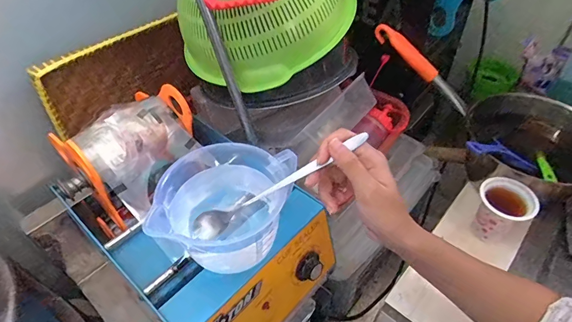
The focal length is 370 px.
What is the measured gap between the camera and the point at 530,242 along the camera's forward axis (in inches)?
20.83

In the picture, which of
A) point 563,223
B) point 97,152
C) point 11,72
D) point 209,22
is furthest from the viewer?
point 11,72

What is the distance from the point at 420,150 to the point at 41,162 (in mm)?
692

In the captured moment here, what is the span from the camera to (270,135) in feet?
1.812

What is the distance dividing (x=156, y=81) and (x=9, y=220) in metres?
0.341

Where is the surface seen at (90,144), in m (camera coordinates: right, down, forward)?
(-0.235, -0.020, 0.445)

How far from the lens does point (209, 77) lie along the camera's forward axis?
1.629ft

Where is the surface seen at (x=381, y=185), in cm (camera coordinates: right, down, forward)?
(8.2, 2.1, 31.8)

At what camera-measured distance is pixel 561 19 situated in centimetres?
78.1

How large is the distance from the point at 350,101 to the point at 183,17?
0.886ft

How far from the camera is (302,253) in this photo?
42.9 cm

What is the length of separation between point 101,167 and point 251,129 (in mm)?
187

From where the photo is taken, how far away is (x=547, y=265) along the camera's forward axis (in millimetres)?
521

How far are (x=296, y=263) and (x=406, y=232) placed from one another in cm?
14.8

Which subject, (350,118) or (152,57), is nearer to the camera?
(350,118)

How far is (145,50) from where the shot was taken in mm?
658

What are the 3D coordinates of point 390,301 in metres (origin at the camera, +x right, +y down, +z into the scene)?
(0.138, 0.186, 0.488)

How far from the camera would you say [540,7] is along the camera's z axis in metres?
0.748

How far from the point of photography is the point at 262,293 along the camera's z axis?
40.2 centimetres

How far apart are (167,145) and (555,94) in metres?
0.752

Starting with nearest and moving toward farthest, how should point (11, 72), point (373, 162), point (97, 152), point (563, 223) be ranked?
point (373, 162) → point (97, 152) → point (563, 223) → point (11, 72)

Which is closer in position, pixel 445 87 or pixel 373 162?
pixel 373 162

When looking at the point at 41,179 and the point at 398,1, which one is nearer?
the point at 398,1
